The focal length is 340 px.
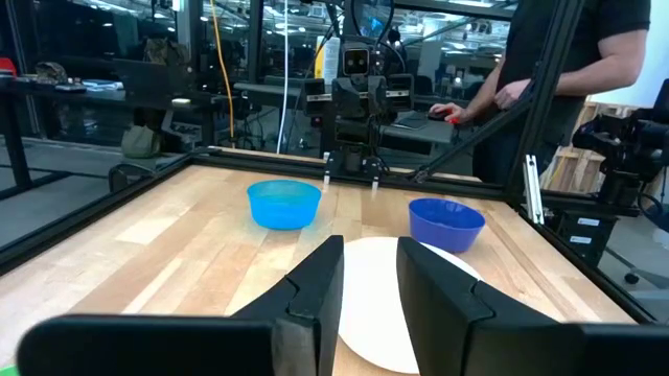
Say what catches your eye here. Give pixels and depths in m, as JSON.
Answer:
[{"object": "white bowl", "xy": [392, 312], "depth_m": 0.352}]

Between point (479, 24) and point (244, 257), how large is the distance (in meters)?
2.627

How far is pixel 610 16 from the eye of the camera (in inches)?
29.17

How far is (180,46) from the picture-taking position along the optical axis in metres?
2.554

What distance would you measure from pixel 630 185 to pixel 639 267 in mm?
1481

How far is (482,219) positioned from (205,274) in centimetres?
38.9

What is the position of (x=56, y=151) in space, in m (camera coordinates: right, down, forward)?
(-2.326, -0.329, 2.775)

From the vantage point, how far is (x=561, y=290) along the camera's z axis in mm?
436

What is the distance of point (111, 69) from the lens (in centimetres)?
267.5

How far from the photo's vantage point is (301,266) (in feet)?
0.263

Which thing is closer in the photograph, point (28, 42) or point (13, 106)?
point (13, 106)

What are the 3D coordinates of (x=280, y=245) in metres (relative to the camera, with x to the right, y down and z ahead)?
(-0.078, 0.075, 0.465)

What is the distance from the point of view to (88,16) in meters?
2.786

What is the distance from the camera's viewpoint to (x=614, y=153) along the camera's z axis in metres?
0.751

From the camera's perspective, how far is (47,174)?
7.567 ft

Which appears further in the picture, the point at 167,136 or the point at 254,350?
the point at 167,136

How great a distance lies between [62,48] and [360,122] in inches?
127.56

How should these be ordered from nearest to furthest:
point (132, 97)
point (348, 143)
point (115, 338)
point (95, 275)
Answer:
point (115, 338)
point (95, 275)
point (348, 143)
point (132, 97)
